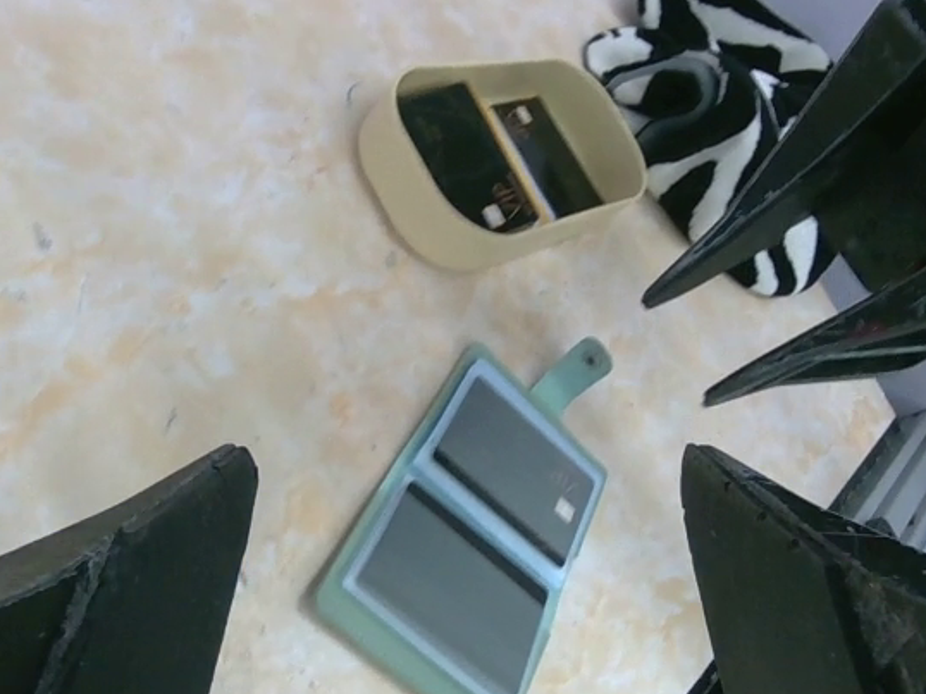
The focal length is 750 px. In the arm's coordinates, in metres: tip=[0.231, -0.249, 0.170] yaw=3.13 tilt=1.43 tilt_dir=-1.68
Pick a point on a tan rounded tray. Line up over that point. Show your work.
Tan rounded tray: at (388, 148)
Going straight down, the gripper lands at: (219, 608)
Gap right in the image: about 0.034 m
Gap up in the image: about 0.210 m
Image right, in the arm's axes = (cos(yaw), sin(yaw)) = (cos(3.13), sin(3.13)) = (-1.000, 0.012)
Image up, in the arm's axes = (-sin(yaw), cos(yaw)) = (-0.012, -1.000)
Move = gap right * image right + gap up * image up = 0.034 * (-1.000, 0.012) + 0.210 * (-0.012, -1.000) = (-0.037, -0.210) m
Target = tip + move = (0.231, -0.249) + (-0.037, -0.210) = (0.194, -0.459) m
Length of the move = sqrt((-0.037)^2 + (-0.210)^2) = 0.213 m
Lined up before the move (within 0.02 m)? 0.213 >= 0.02, so no
